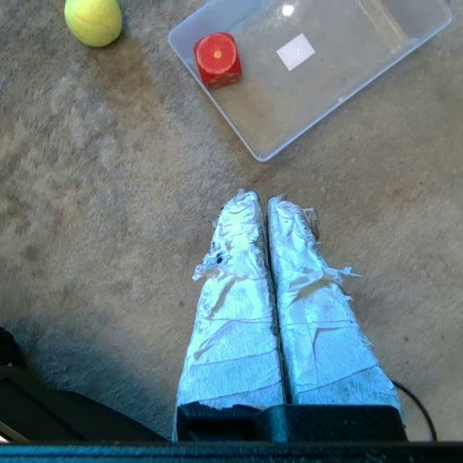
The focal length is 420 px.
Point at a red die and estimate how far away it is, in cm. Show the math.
Pixel: (218, 59)
Edge pixels: (211, 33), (224, 86)
Size in pixels = √((224 - 211)² + (86 - 33)²) = 55 px
Actual size ≈ 6.1 cm
Depth = focal length · actual size / size in pixels = 420 · 6.1 / 55 = 46.6 cm
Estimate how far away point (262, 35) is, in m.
0.527
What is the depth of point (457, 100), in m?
0.527
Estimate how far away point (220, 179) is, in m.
0.540
